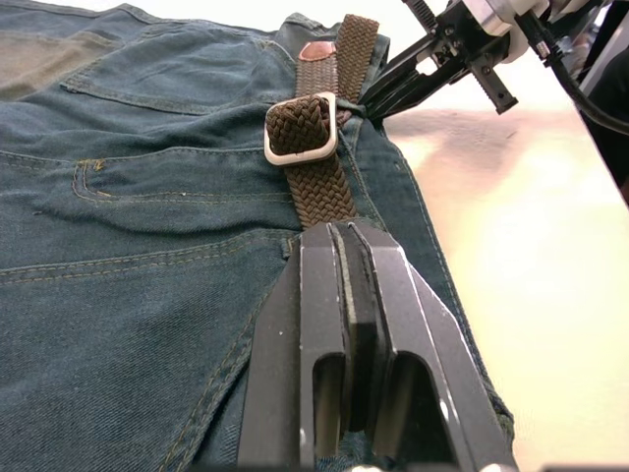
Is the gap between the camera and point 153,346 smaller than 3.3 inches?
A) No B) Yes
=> A
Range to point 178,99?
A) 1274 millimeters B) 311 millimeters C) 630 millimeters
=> B
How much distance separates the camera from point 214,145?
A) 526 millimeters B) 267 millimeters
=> B
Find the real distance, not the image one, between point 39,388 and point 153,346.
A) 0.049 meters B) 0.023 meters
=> A
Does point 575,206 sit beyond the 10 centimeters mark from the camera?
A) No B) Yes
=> B
